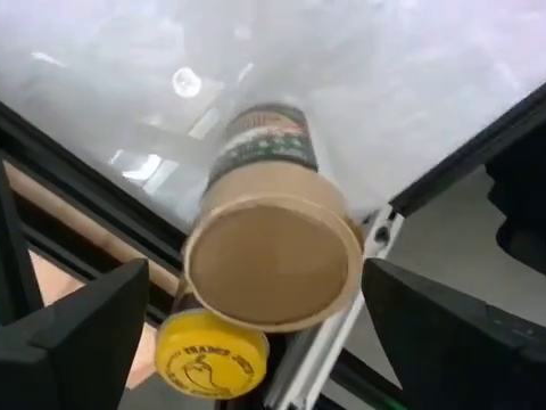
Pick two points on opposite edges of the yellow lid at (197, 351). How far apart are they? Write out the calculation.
Actual size ≈ 4.6 cm
Edges: (158, 336), (262, 378)
Size in pixels = √((262 − 158)² + (378 − 336)²) = 112 px
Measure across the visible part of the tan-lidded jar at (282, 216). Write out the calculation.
Actual size ≈ 5.8 cm
Edges: (185, 263), (337, 190)
Size in pixels = √((337 − 185)² + (263 − 190)²) = 169 px
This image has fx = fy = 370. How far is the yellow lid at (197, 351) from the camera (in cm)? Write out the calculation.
Distance = focal length × actual size / size in pixels = 370 × 4.6 / 112 = 15.2 cm
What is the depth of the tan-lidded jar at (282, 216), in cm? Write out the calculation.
Distance = focal length × actual size / size in pixels = 370 × 5.8 / 169 = 12.7 cm
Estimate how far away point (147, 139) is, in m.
0.227
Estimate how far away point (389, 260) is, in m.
0.259
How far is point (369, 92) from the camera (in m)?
0.199
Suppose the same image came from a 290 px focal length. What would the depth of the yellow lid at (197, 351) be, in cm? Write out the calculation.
Distance = focal length × actual size / size in pixels = 290 × 4.6 / 112 = 11.9 cm
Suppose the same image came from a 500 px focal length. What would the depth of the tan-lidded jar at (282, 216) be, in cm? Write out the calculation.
Distance = focal length × actual size / size in pixels = 500 × 5.8 / 169 = 17.2 cm
